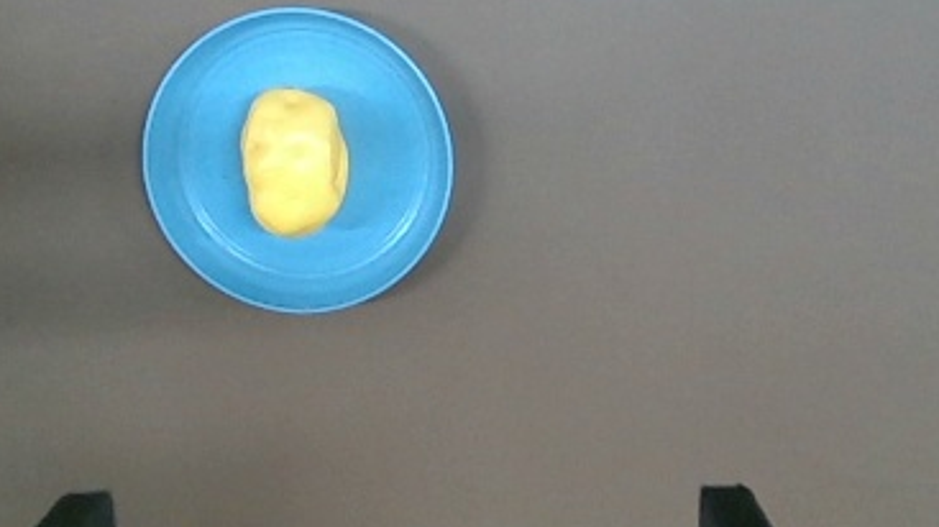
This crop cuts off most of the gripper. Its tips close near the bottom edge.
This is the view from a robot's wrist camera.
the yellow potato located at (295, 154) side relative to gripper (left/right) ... Left.
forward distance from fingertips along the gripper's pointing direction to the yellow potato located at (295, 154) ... 43 cm.
